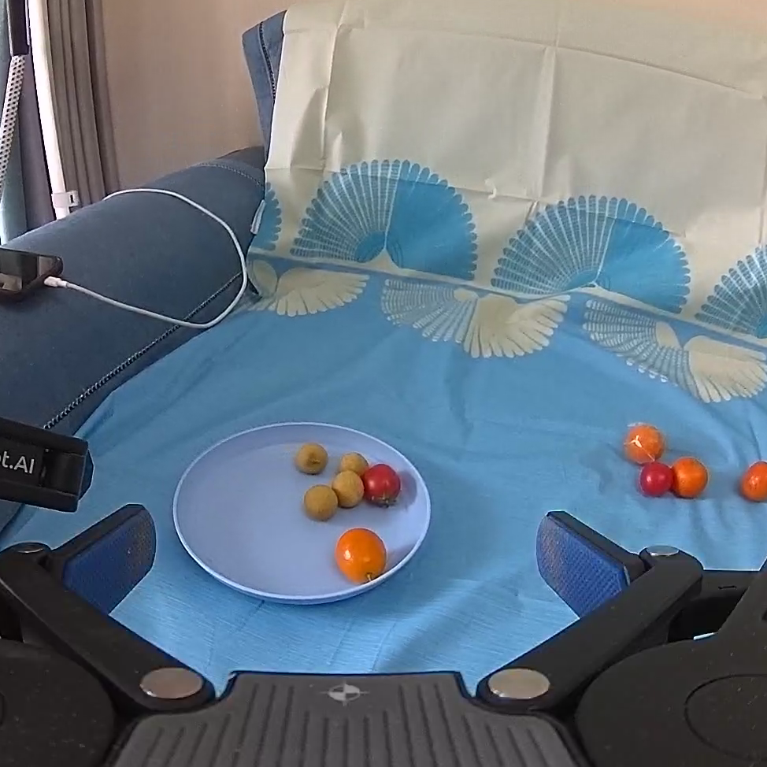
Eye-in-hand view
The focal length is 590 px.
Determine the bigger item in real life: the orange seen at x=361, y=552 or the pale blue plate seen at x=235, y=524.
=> The pale blue plate.
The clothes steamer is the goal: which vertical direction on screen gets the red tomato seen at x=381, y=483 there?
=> Up.
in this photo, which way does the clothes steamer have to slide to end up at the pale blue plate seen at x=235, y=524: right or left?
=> Right.
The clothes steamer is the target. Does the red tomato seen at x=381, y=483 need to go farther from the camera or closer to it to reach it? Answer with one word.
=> Farther.
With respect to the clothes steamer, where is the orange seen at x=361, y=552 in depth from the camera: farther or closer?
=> Closer.
